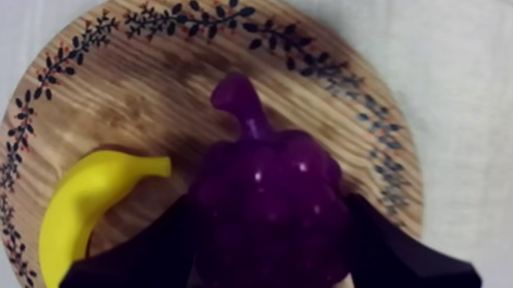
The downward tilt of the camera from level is 83°.
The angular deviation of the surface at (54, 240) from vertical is 81°.
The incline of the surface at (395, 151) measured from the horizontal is 7°.
